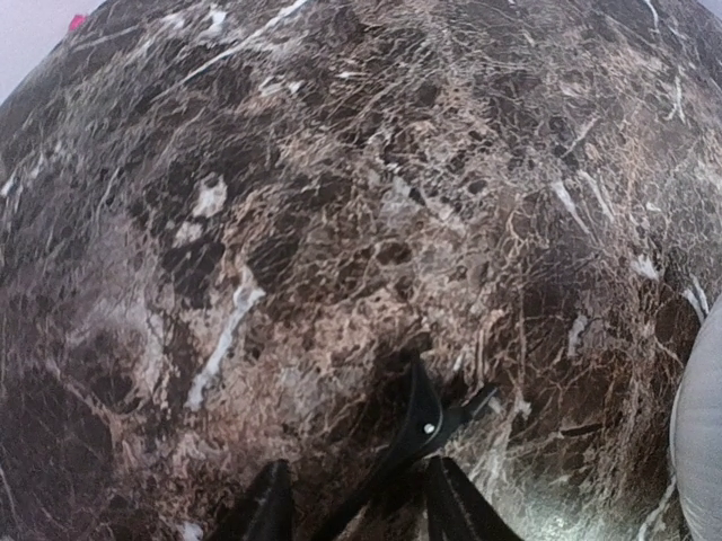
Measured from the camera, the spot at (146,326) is 11.1 cm away.
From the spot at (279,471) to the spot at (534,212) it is 11.7 cm.
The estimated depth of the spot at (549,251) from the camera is 12.2 cm.
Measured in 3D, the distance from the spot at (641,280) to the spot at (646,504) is 8.5 cm.
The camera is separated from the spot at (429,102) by 14.0 cm.
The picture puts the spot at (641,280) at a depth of 11.9 cm.
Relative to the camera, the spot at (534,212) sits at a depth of 12.6 cm.
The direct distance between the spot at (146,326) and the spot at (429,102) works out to 13.1 cm.
